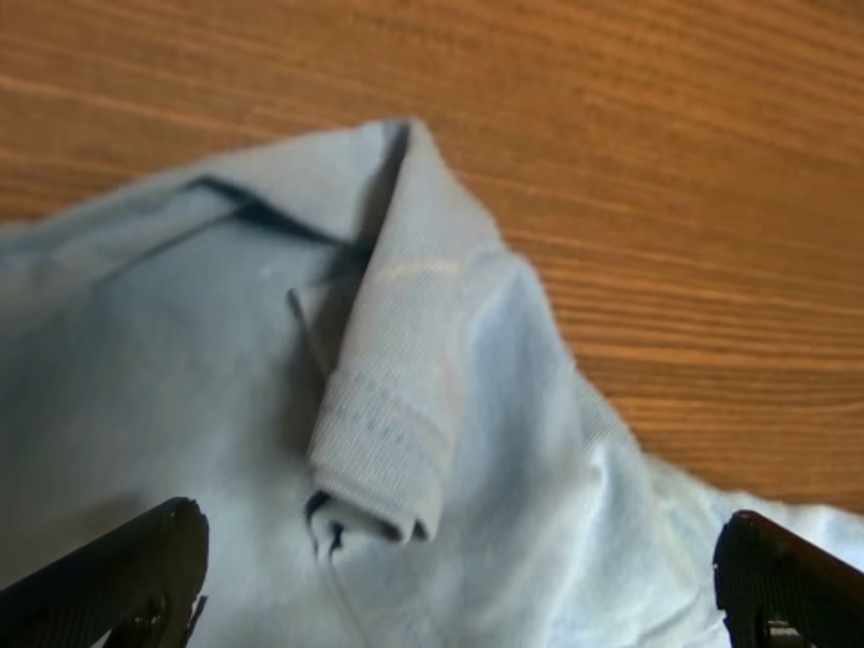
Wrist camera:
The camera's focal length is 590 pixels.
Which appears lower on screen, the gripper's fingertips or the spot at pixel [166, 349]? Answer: In the photo, the gripper's fingertips appear lower than the spot at pixel [166, 349].
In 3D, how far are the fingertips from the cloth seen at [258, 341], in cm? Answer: The gap is 6.1 centimetres.
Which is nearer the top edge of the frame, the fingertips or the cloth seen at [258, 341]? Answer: The cloth seen at [258, 341] is closer to the top edge than the fingertips.
